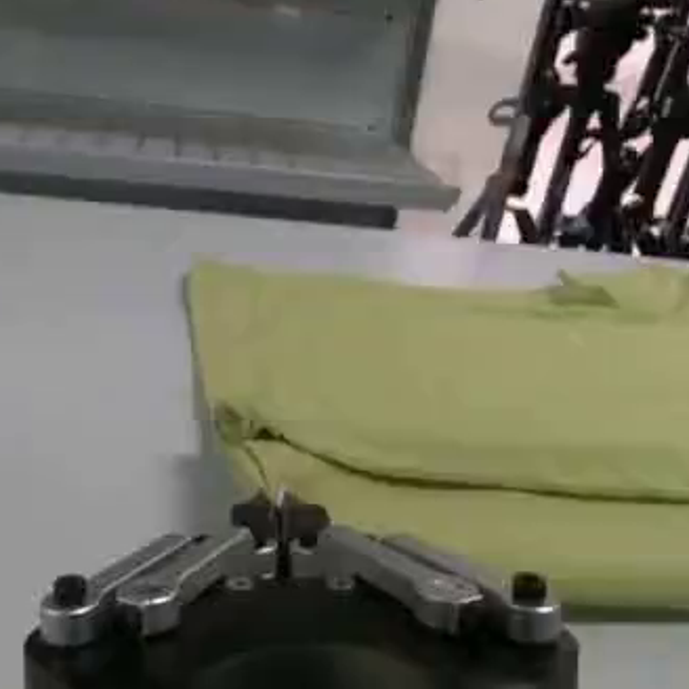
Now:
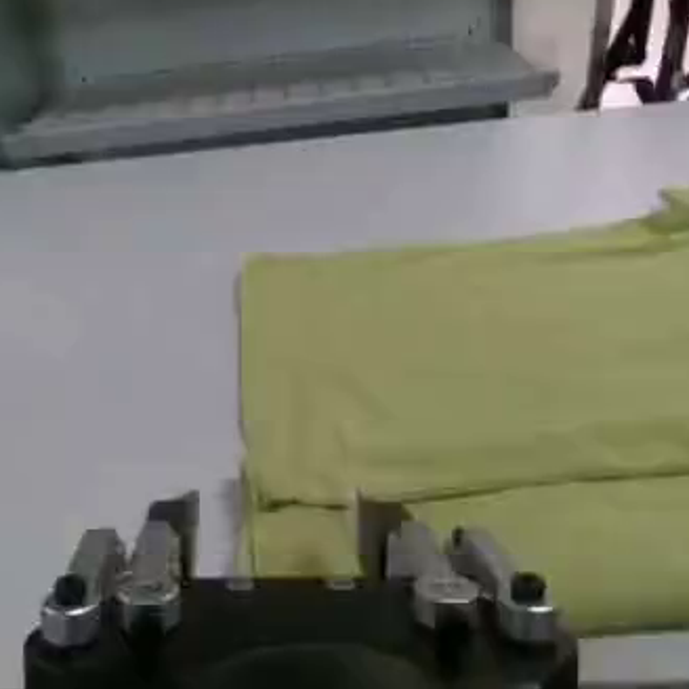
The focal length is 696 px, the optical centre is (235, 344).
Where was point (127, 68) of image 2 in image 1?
[2, 82]
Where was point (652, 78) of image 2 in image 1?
[532, 214]
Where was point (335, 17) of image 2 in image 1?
[239, 82]
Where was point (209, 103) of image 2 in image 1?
[90, 142]
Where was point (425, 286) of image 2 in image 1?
[369, 467]
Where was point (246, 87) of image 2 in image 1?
[135, 133]
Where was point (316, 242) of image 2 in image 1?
[215, 363]
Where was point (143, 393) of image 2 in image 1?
out of view
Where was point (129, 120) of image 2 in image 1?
out of view
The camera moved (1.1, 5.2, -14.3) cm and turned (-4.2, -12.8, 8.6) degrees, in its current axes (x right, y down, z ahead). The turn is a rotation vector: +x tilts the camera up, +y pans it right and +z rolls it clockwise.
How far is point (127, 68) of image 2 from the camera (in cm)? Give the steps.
In image 1: (2, 82)
Lens distortion: small
With the camera's turn undone = (2, 82) rotated by (4.2, 12.8, -8.6) degrees = (122, 64)
Shift in x = 122 - 127 = -5 px, too small to triangulate
Estimated depth ≈ 144.0 cm
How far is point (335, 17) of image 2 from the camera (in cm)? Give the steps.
In image 1: (239, 82)
Lens distortion: small
With the camera's turn undone = (239, 82) rotated by (4.2, 12.8, -8.6) degrees = (353, 6)
Shift in x = 353 - 335 = 18 px
Pixels from centre = 353 - 235 = 118 px
Depth = (focal length × move right - pixels from centre × move ahead) / shift = (696 × 1.1 - 118 × (-14.3)) / 18 = (765.6 - (-1687.4)) / 18 = 2453 / 18 = 136.3 cm
